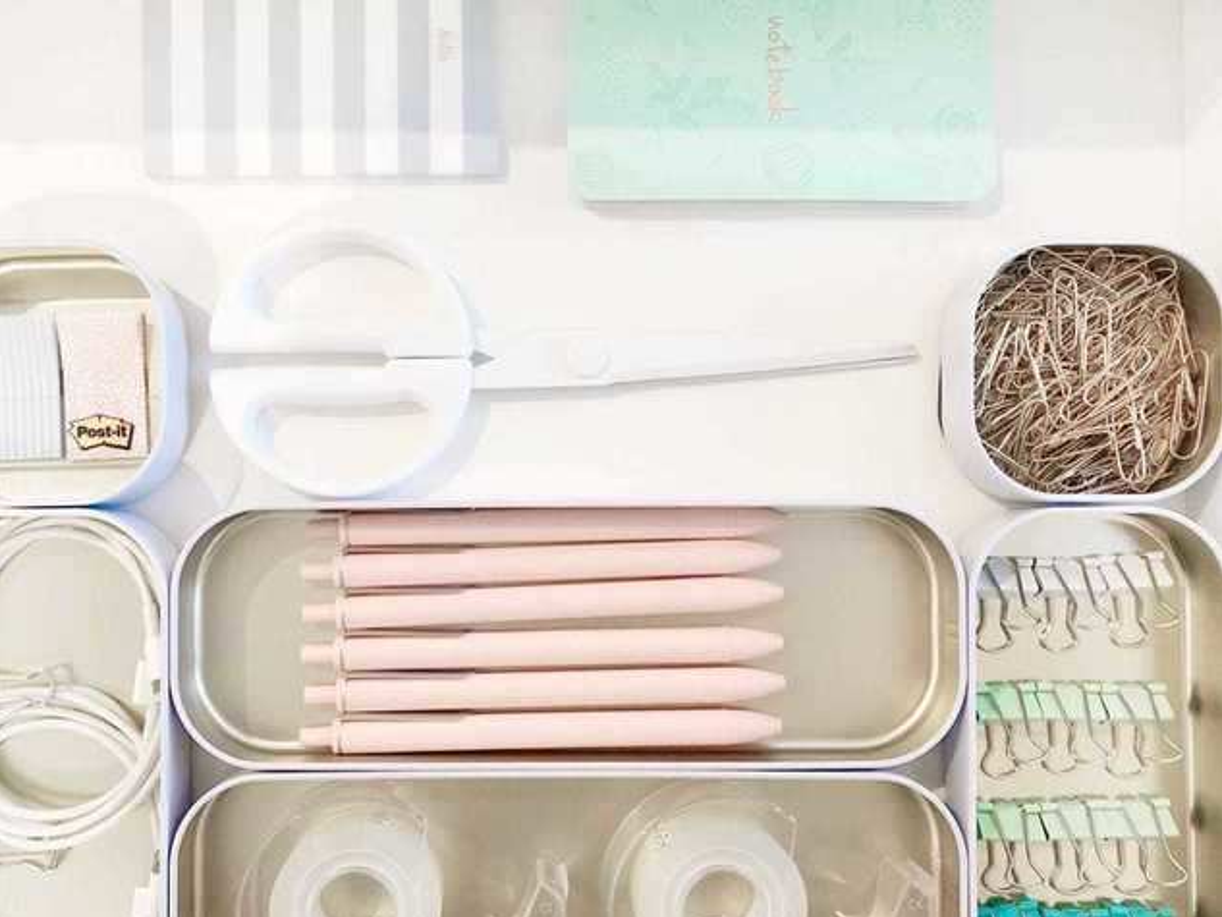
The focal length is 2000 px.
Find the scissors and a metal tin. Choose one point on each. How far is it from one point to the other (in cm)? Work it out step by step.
Scissors: pixel (431, 358), depth: about 59.9 cm
Metal tin: pixel (823, 620), depth: about 60.6 cm
Offset in the image plane: about 14.2 cm
Depth offset = 60.6 - 59.9 = 0.7 cm
Distance = sqrt(offset in the image plane^2 + depth offset^2) = sqrt(14.2^2 + 0.7^2) = 14.2 cm
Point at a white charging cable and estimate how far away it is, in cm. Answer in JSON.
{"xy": [27, 721], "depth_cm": 59.9}
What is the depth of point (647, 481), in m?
0.62
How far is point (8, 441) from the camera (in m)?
0.60
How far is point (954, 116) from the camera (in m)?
0.61
